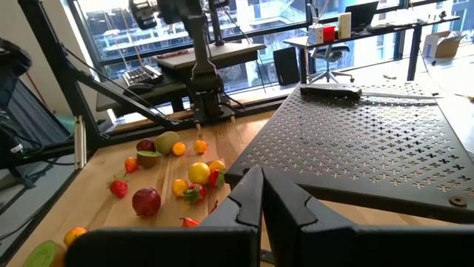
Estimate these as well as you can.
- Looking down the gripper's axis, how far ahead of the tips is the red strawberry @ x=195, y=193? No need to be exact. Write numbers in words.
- Twenty-six centimetres.
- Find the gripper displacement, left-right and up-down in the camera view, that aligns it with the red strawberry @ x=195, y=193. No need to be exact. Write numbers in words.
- Left nine centimetres; down nineteen centimetres.
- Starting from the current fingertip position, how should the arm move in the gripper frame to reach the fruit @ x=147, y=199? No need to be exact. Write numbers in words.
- Left seventeen centimetres; down nineteen centimetres; forward twenty-four centimetres.
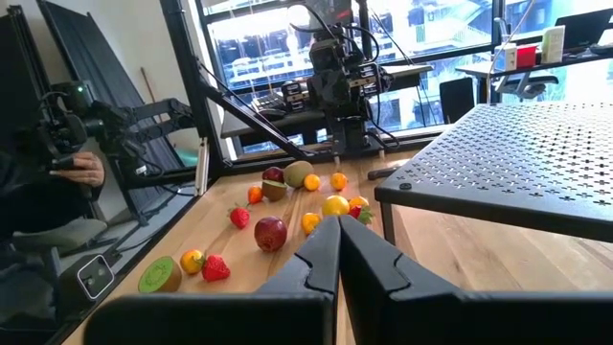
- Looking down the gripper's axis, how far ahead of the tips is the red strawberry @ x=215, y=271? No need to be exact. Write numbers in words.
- Twenty-three centimetres.
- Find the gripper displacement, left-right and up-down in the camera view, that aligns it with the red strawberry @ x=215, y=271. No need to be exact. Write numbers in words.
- Left fourteen centimetres; down twenty centimetres.
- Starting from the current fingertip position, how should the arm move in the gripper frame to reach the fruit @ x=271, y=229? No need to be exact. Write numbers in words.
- Left seven centimetres; down seventeen centimetres; forward twenty-eight centimetres.
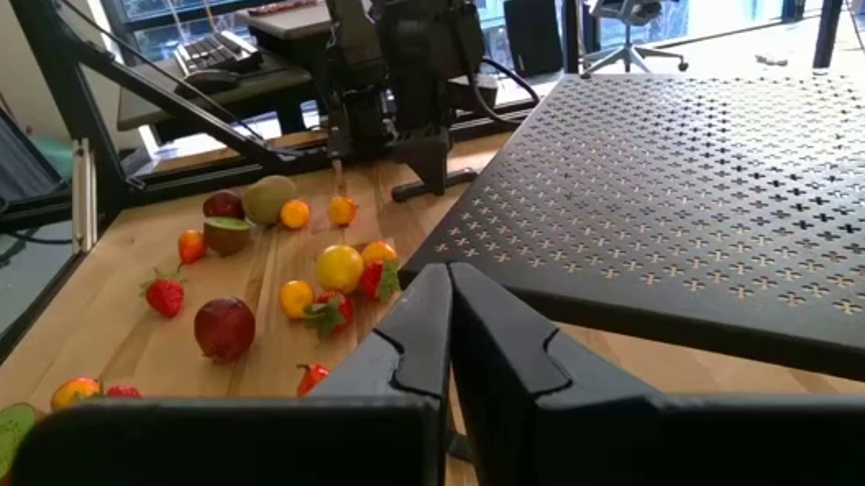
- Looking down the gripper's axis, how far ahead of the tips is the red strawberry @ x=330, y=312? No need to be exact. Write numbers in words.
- Twenty-six centimetres.
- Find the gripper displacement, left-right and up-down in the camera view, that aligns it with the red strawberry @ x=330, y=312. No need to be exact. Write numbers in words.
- Left seven centimetres; down eighteen centimetres.
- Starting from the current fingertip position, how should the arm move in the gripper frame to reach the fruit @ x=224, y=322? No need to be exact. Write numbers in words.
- Left fifteen centimetres; down eighteen centimetres; forward twenty-five centimetres.
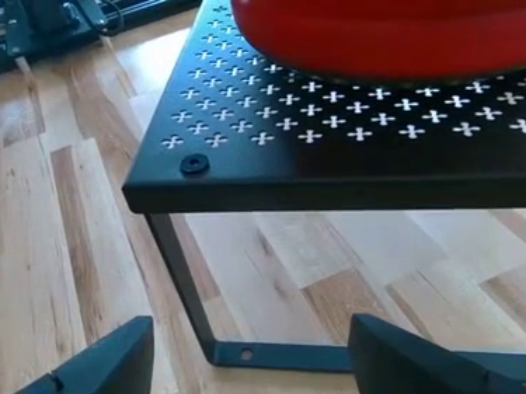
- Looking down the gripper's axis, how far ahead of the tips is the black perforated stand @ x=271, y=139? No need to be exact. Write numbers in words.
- Six centimetres.
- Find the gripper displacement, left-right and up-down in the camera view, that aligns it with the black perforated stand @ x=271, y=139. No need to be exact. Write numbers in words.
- Right one centimetre; up four centimetres.
